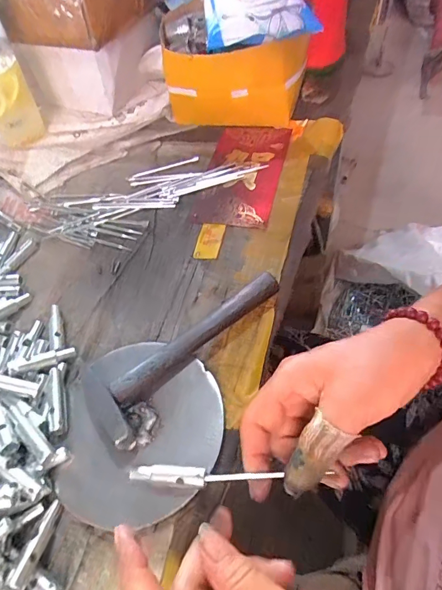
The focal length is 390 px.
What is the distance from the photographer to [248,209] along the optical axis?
1.339ft

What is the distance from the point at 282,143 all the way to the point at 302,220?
0.123m

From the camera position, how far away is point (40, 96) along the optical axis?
567mm

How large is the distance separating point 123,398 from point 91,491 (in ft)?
0.204

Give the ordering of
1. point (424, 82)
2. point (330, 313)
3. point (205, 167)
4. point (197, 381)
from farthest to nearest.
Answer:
1. point (424, 82)
2. point (330, 313)
3. point (205, 167)
4. point (197, 381)

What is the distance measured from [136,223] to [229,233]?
0.102 metres

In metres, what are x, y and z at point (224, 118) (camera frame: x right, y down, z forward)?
(0.005, -0.225, 0.493)

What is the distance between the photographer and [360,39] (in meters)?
0.657

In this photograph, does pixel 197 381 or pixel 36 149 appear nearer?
pixel 197 381

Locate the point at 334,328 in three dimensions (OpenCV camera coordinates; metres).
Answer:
(0.275, 0.081, 0.948)

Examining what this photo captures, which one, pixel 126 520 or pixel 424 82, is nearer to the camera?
pixel 126 520

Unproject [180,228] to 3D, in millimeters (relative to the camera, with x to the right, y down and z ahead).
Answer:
(-43, -70, 411)

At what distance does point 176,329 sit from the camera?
13.28 inches

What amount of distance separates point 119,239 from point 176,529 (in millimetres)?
268

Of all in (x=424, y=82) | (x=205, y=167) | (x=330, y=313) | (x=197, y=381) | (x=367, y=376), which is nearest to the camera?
(x=367, y=376)

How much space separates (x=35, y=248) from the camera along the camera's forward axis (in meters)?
0.416

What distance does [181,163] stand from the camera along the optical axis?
464 mm

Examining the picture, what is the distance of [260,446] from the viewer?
0.865 feet

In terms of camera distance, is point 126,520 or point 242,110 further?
point 242,110

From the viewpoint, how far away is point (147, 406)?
11.62 inches

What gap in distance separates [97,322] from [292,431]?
194mm

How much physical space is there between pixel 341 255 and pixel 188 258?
73.6cm

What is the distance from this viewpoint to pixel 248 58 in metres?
0.408
